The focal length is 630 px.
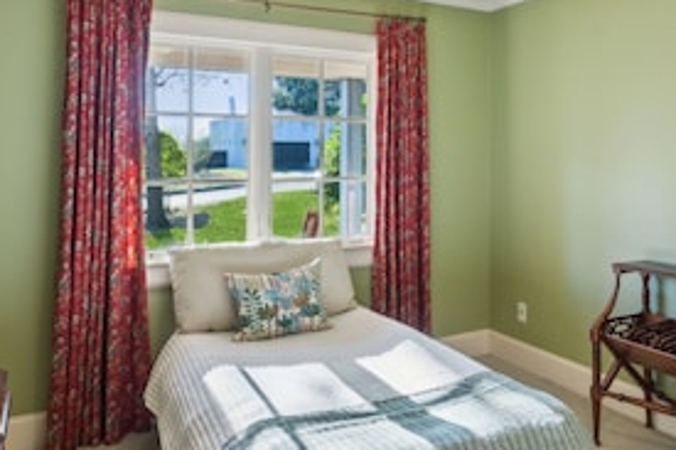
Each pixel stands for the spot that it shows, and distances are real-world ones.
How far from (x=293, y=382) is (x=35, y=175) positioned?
1729 millimetres

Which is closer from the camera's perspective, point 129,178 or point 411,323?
point 129,178

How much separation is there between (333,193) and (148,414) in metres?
1.58

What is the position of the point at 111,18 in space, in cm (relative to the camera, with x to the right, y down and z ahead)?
(-109, -104, 323)

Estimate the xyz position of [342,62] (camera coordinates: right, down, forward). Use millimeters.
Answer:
(54, -1028, 3906)

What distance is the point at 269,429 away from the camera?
2080mm

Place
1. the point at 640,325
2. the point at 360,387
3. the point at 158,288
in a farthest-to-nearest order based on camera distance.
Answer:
the point at 158,288 > the point at 640,325 > the point at 360,387

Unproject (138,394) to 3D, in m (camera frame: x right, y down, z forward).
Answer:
(-0.96, 0.83, 3.44)

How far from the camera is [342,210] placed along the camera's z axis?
13.3 feet

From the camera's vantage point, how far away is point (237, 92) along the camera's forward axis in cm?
371

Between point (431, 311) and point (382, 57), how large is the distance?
1.67 m

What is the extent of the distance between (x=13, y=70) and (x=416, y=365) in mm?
2355

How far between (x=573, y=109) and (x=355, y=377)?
7.04 feet

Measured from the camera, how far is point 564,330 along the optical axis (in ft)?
12.4

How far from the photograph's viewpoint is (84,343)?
10.9ft

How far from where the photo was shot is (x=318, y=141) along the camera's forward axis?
154 inches

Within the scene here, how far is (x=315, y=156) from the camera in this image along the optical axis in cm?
393

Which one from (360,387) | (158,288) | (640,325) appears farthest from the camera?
(158,288)

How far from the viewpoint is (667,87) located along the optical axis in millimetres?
3005

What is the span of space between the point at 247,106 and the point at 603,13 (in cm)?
213

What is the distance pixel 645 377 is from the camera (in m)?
3.12

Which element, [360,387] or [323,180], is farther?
[323,180]
